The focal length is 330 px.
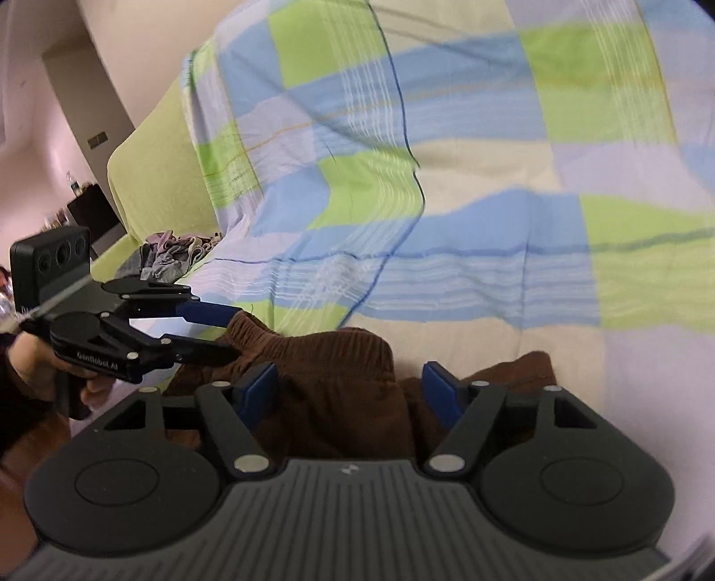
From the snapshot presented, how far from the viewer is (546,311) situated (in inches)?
7.73

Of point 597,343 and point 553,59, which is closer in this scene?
point 597,343

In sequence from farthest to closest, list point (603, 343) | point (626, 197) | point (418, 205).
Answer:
1. point (418, 205)
2. point (626, 197)
3. point (603, 343)

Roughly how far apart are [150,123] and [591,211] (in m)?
0.962

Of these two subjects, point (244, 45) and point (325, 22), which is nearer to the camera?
point (325, 22)

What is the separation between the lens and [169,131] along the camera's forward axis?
651 mm

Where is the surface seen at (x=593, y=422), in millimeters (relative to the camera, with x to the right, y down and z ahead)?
(60, 32, 64)

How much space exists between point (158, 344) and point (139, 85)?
1.375 m

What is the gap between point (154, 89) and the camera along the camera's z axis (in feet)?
2.981

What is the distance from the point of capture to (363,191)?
436mm

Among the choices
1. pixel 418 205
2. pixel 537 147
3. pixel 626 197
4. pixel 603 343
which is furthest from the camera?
pixel 418 205

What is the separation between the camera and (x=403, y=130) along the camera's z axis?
370mm

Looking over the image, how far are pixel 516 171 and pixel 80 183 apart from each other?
9.800 ft

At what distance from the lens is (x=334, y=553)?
1.49 inches

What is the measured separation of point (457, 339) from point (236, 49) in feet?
1.804

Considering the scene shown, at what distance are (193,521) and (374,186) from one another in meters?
0.428

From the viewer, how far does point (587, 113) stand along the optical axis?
0.245 metres

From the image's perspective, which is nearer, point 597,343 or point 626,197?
point 597,343

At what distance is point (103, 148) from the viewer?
71.73 inches

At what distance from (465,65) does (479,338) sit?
11.76 inches

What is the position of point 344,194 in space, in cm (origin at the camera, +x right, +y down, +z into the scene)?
(-1.6, -14.4, 45.6)

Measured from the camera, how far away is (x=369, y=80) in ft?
1.169

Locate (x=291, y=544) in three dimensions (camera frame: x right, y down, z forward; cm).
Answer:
(-1.0, 3.7, 3.9)
